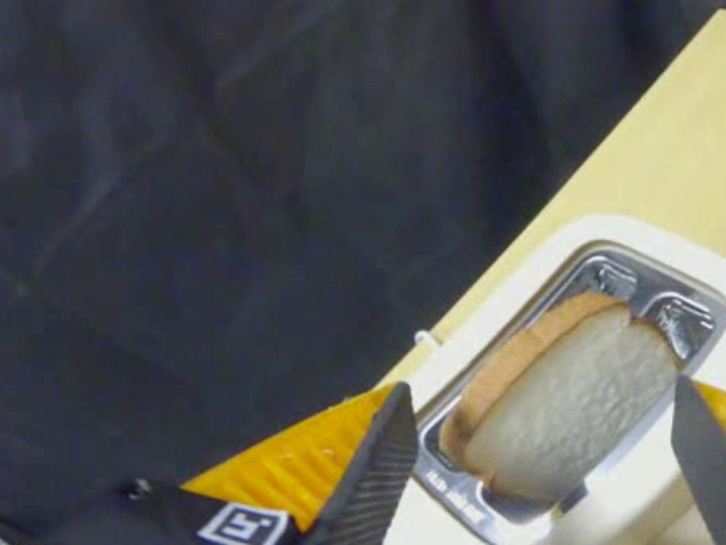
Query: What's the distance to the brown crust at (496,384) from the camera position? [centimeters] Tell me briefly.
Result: Somewhere near 16 cm.
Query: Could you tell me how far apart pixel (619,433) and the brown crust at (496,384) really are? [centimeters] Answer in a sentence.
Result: It's about 5 cm.
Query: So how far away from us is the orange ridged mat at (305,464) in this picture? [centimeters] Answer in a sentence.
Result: It's roughly 11 cm from the lens.
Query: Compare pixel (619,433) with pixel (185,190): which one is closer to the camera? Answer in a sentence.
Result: Pixel (619,433) is the nearer one.
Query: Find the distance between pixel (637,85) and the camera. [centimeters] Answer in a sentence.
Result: I'd estimate 63 cm.
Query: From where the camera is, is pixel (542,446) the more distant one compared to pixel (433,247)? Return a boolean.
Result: false
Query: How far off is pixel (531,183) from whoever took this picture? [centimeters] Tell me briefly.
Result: 70 cm or so.
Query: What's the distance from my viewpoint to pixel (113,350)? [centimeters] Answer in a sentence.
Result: It's about 61 cm away.
